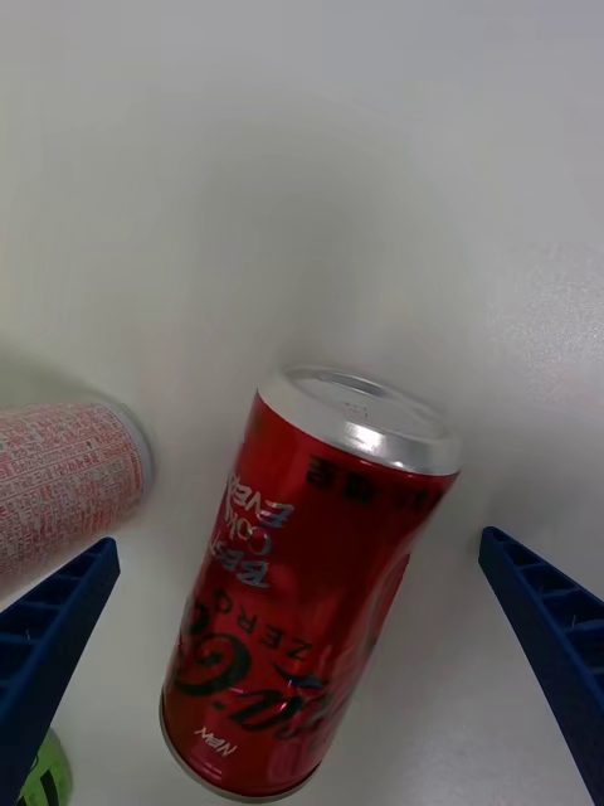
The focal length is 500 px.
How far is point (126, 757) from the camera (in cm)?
20.9
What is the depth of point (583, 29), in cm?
11.5
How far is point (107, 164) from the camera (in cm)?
16.4
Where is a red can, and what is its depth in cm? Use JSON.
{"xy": [308, 593], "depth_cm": 10.5}
